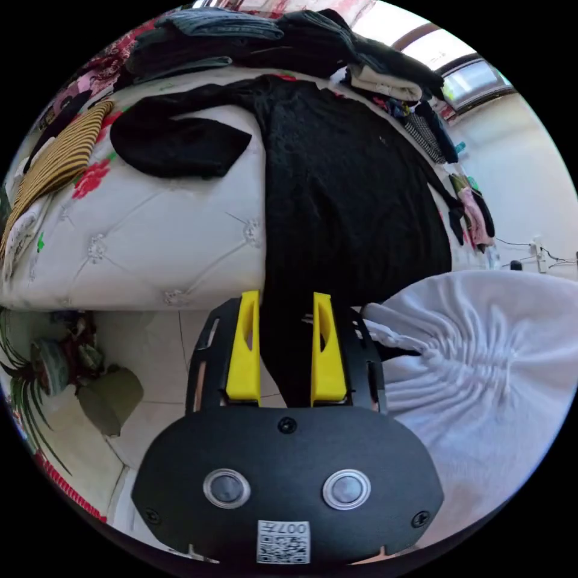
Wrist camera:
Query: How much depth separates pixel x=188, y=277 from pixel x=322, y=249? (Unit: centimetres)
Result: 4.9 cm
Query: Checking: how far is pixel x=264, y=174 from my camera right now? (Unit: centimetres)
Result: 21.6 cm
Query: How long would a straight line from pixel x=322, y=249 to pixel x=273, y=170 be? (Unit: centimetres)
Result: 14.0 cm
